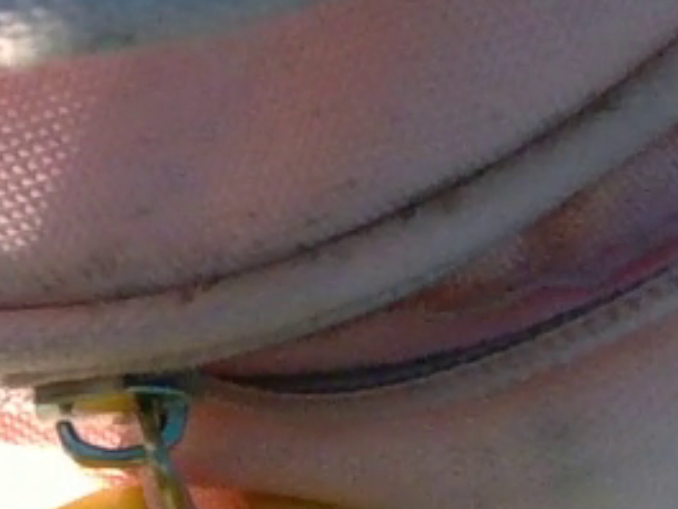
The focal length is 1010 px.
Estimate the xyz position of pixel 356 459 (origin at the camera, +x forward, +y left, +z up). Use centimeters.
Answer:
(9.3, -0.1, -1.8)

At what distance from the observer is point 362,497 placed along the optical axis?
94mm

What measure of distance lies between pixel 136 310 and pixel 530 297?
0.116 feet

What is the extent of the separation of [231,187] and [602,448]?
0.145 feet

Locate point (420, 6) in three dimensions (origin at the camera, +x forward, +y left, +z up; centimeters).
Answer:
(7.0, -0.6, 1.7)

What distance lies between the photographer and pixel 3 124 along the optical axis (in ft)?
0.220

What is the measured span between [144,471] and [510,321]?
1.38 inches

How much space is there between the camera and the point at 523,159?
8.2 cm

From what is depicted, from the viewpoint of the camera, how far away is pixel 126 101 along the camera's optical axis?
6.7cm

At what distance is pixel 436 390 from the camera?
0.093 meters

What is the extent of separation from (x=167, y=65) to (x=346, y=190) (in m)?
0.020

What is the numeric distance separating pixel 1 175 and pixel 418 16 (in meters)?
0.032

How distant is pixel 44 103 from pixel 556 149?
40 mm

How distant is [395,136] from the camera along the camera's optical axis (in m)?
0.078

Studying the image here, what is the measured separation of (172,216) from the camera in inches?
3.00

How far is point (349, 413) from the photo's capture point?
0.093m

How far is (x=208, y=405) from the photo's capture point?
9.0 cm

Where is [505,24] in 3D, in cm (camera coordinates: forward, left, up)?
(7.4, -1.2, 1.7)
